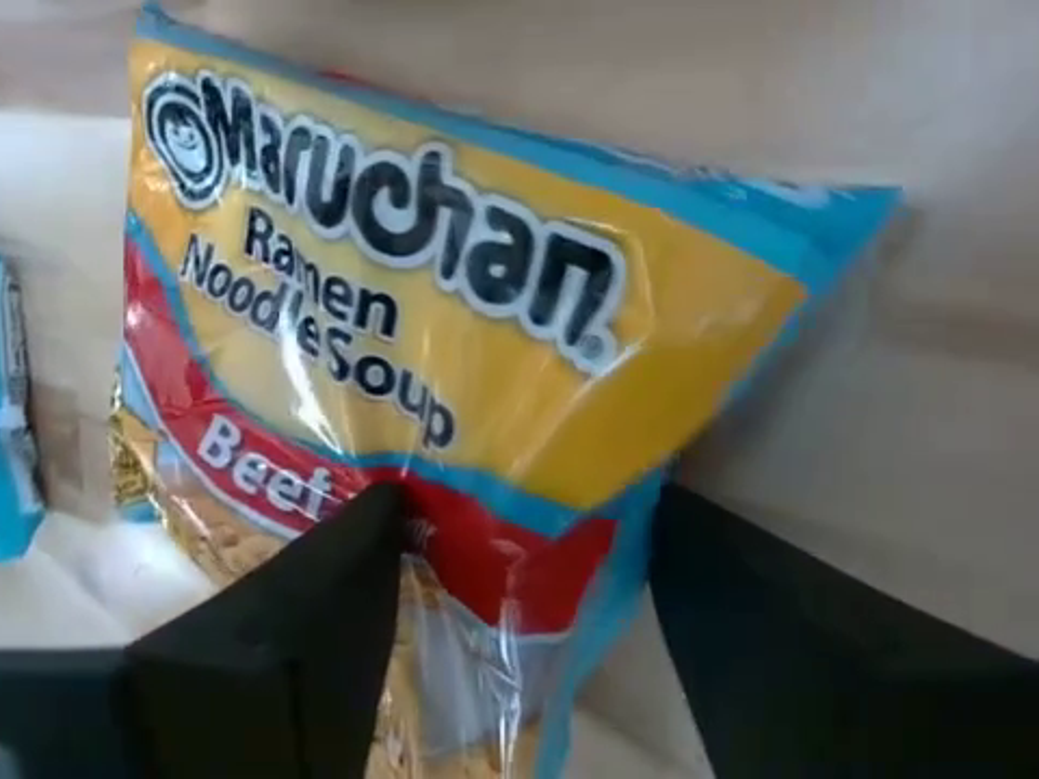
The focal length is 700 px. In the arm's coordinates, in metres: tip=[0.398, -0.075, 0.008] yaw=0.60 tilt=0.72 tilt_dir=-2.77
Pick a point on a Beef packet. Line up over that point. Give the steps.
Beef packet: pixel (459, 306)
Going straight down, the gripper lands at: (529, 511)
Error right in the image ≈ 0.002 m
Error up in the image ≈ 0.034 m
Image right, in the arm's axes = (cos(yaw), sin(yaw)) = (cos(0.60), sin(0.60)) = (0.825, 0.565)
Image up, in the arm's axes = (-sin(yaw), cos(yaw)) = (-0.565, 0.825)
Move = error right × image right + error up × image up = 0.002 × (0.825, 0.565) + 0.034 × (-0.565, 0.825) = (-0.018, 0.029) m
Goal = tip + move = (0.398, -0.075) + (-0.018, 0.029) = (0.380, -0.046) m
Length of the move = √((-0.018)² + 0.029²) = 0.034 m
Lined up already (within 0.02 m)? 0.034 ≥ 0.02, so no
